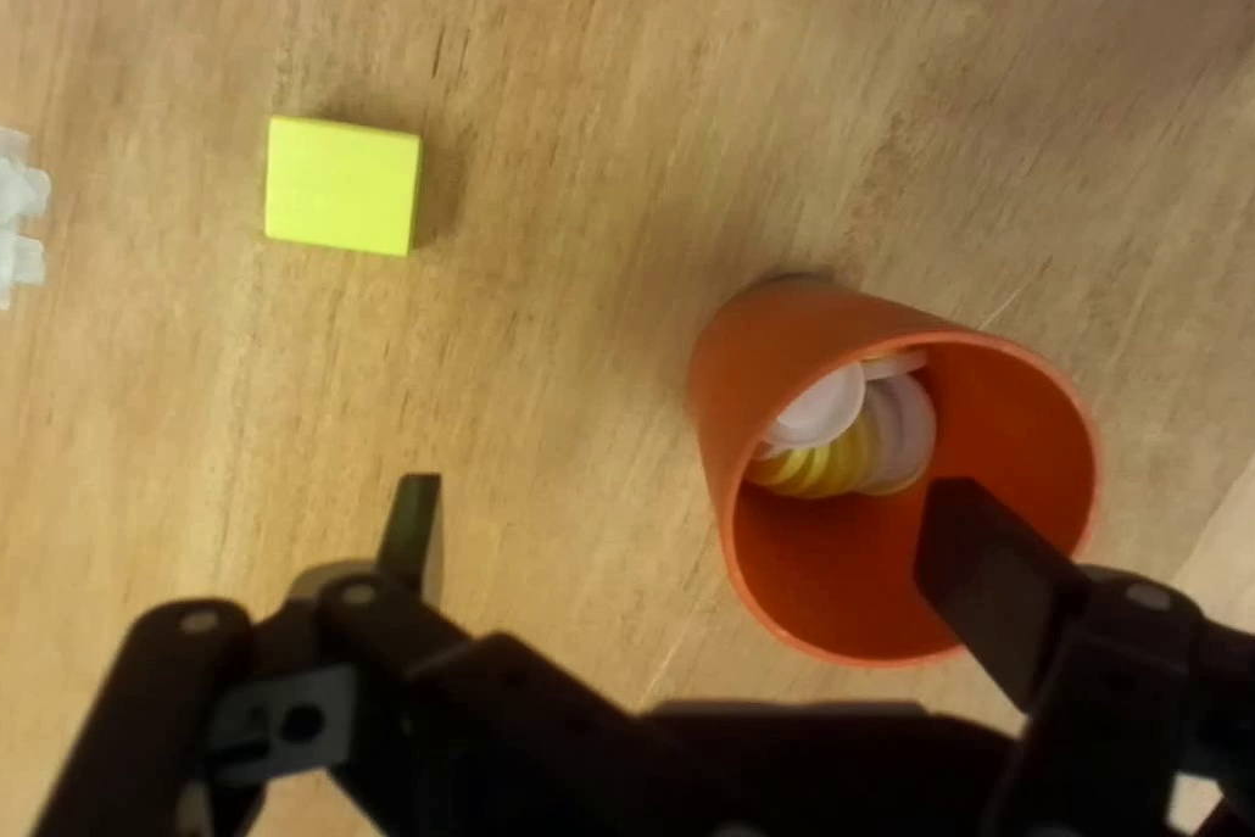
Suppose the camera were aimed squarely at the yellow block at (341, 165). Which way, right or left, should it pan to center the tapered orange cup?
(A) left
(B) right
Answer: B
In the camera's view, should the gripper head left or right to get from the tapered orange cup to the yellow block at (341, 165)?
(A) right
(B) left
Answer: B
With y growing downward, would a filter keeping objects whose y is greater than the y of the yellow block at (341, 165) keep the tapered orange cup?
(A) no
(B) yes
Answer: B
Suppose the image is mirrored top-to-bottom; is the tapered orange cup then positioned higher in it than the yellow block at (341, 165)?
(A) no
(B) yes
Answer: B
